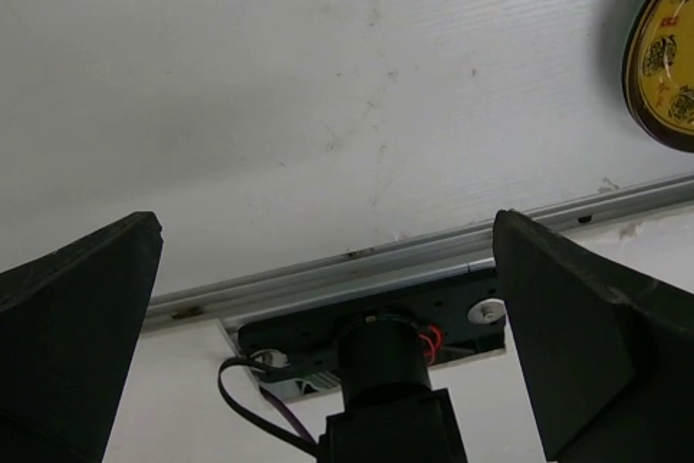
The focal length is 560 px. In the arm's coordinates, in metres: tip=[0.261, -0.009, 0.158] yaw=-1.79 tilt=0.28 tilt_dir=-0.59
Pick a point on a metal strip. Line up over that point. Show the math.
Metal strip: at (395, 265)
Going straight down, the gripper lands at: (299, 16)
Error right in the image ≈ 0.056 m
Error up in the image ≈ -0.185 m
Image right, in the arm's axes = (cos(yaw), sin(yaw)) = (cos(-1.79), sin(-1.79)) = (-0.217, -0.976)
Image up, in the arm's axes = (-sin(yaw), cos(yaw)) = (0.976, -0.217)
Move = error right * image right + error up * image up = 0.056 * (-0.217, -0.976) + (-0.185) * (0.976, -0.217) = (-0.193, -0.015) m
Goal = tip + move = (0.261, -0.009) + (-0.193, -0.015) = (0.068, -0.024) m
Distance to move = sqrt((-0.193)^2 + (-0.015)^2) = 0.194 m
Already lined up (within 0.02 m)? 0.194 >= 0.02, so no
